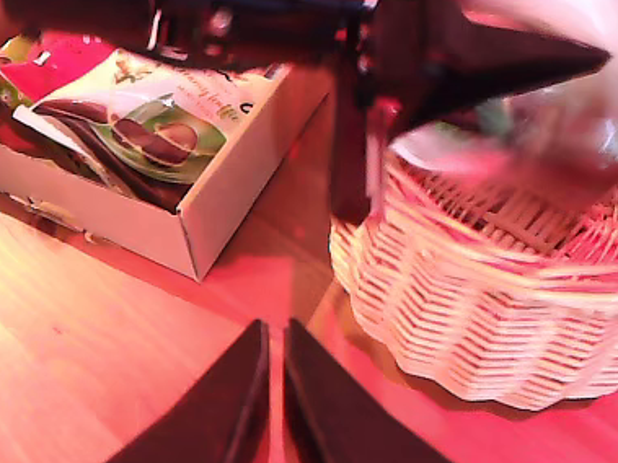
which one is more distant the spot at pixel x=118, y=181 or the spot at pixel x=470, y=103
Return JSON.
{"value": "spot at pixel x=118, y=181"}
between the spot at pixel x=271, y=39 and the spot at pixel x=286, y=302 which is further from camera
Return JSON.
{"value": "spot at pixel x=286, y=302"}
Report the depth value at the spot at pixel x=612, y=305. Measure in millimeters. Roughly is fine. Return JSON.
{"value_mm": 263}
What is the true 3D distance from the spot at pixel x=395, y=204 to the spot at pixel x=271, y=39, in millimeters? Roughly is fine. Return JSON.
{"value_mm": 88}
please estimate depth for the spot at pixel x=395, y=204
Measure in millimeters. Roughly is fine. Return JSON.
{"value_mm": 284}
Compute the depth of the spot at pixel x=31, y=147 in camera coordinates. Measure in millimeters. Roughly is fine. Return JSON.
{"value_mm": 449}
